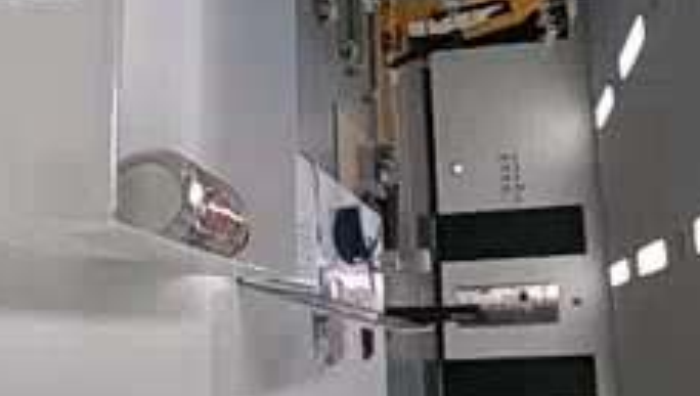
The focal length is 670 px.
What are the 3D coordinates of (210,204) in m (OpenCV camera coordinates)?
(-0.088, 0.004, 0.431)

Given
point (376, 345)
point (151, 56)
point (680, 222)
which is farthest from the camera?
point (680, 222)

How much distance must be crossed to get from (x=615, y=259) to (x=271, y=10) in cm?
950.4

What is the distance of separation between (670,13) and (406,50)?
2514 mm

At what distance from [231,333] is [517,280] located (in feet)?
31.438

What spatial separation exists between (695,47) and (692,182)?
44.21 inches

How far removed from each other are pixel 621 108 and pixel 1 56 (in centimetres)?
878.2

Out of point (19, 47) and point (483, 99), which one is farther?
point (483, 99)

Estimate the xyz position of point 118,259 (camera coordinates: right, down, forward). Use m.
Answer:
(-0.151, 0.041, 0.448)

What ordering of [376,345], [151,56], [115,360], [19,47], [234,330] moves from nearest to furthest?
[19,47] < [115,360] < [151,56] < [234,330] < [376,345]

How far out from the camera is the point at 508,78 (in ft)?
34.328

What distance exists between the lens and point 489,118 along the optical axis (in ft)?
34.222

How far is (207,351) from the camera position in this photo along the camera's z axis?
0.563m

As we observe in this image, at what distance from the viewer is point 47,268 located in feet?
1.245

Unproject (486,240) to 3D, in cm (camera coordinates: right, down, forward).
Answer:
(213.0, 67.0, 1021.2)

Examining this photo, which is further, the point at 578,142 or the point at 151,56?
the point at 578,142

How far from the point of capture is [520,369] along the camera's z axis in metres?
9.822

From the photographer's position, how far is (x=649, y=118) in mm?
6851

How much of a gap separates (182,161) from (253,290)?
0.595m

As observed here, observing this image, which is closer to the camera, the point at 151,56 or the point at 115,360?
the point at 115,360

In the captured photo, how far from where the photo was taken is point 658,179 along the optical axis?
658.0 cm

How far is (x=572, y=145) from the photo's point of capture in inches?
395.91

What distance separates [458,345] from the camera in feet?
33.193
